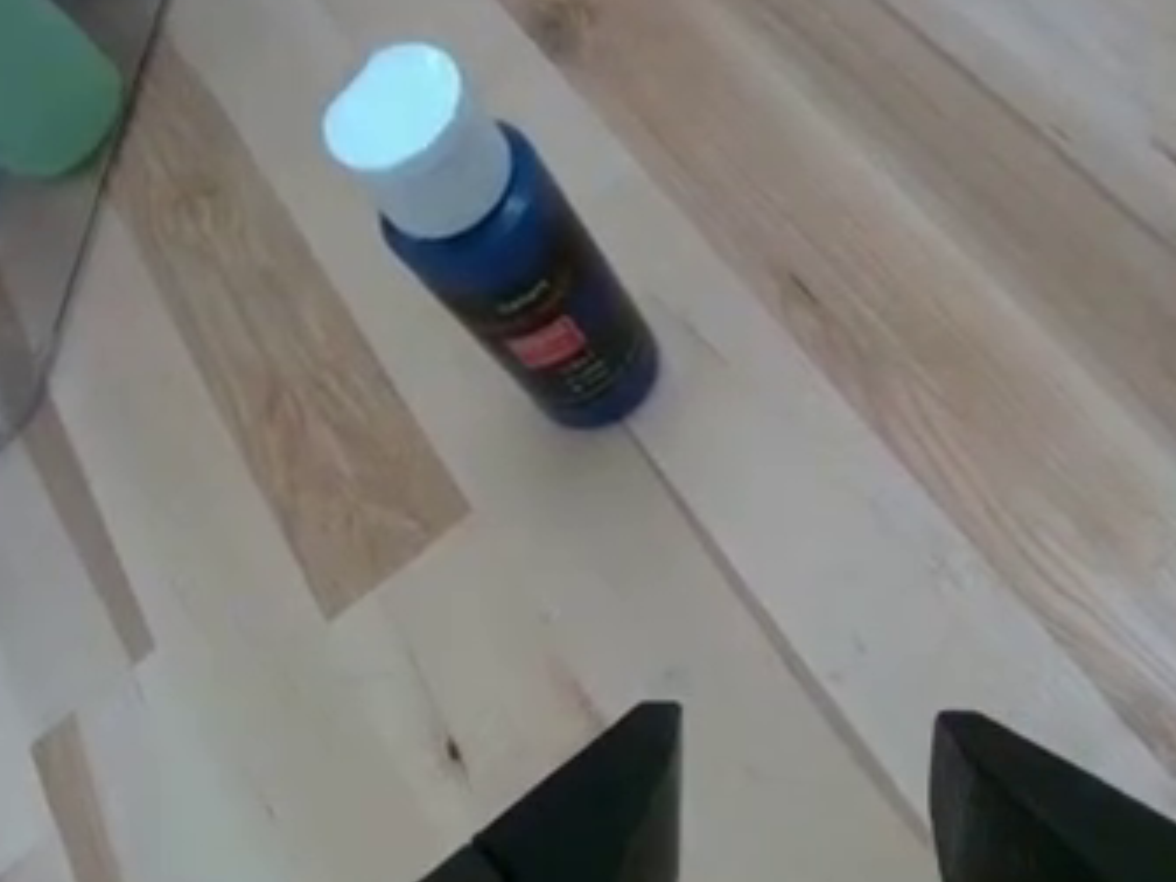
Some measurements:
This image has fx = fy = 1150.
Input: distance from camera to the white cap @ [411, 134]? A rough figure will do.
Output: The z-distance from the camera to the white cap @ [411, 134] is 19 centimeters.
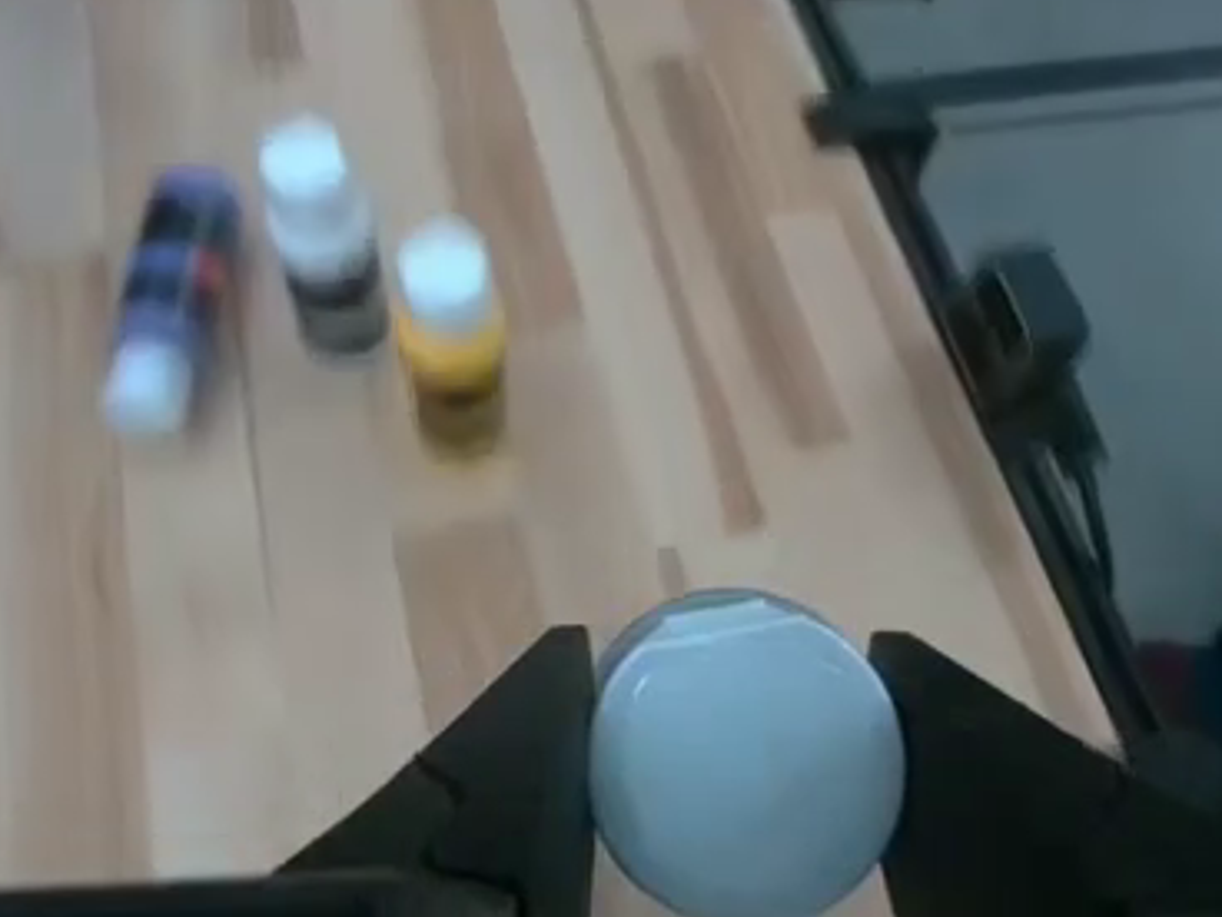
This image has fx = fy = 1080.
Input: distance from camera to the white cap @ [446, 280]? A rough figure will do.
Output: The z-distance from the camera to the white cap @ [446, 280] is 31 centimeters.
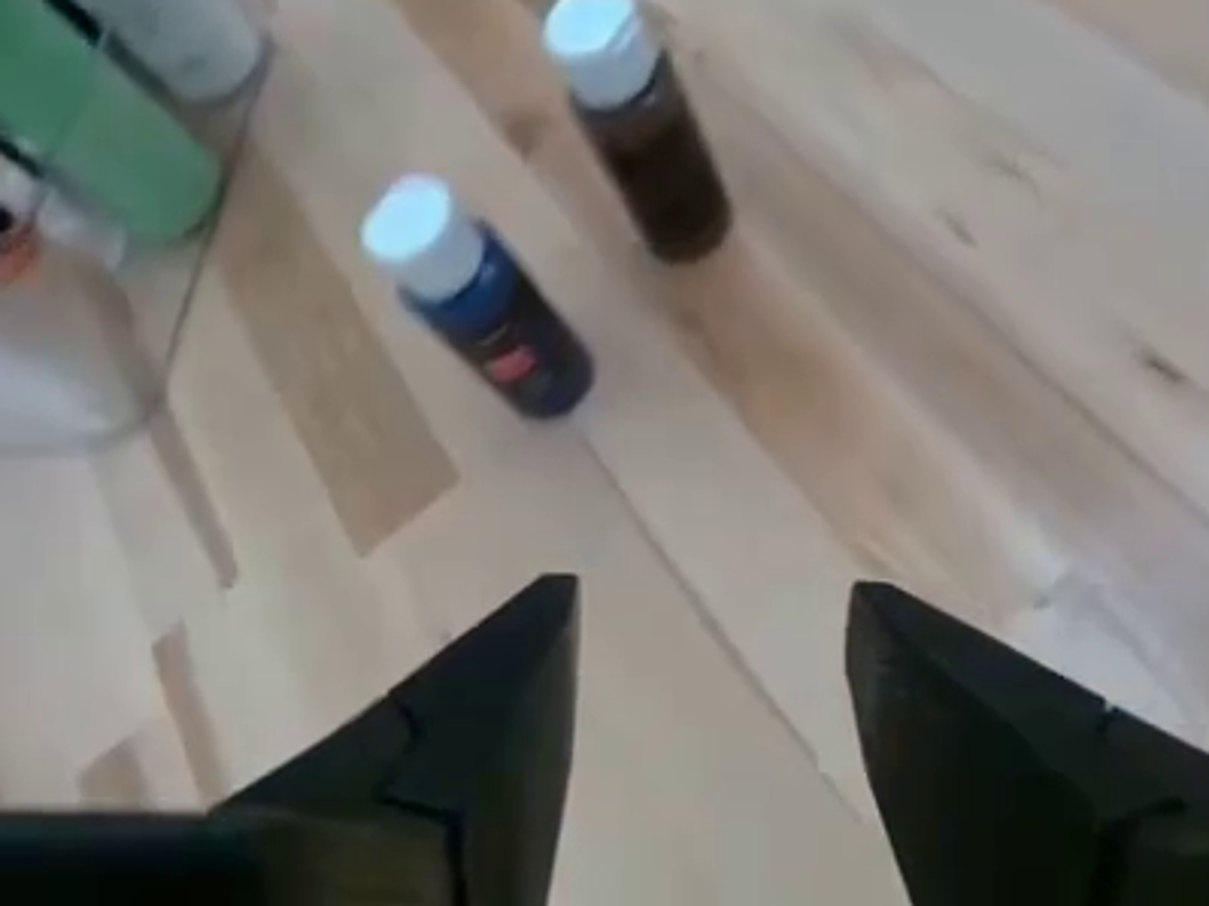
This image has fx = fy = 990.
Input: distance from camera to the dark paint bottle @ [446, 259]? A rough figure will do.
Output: The z-distance from the camera to the dark paint bottle @ [446, 259] is 26 centimeters.
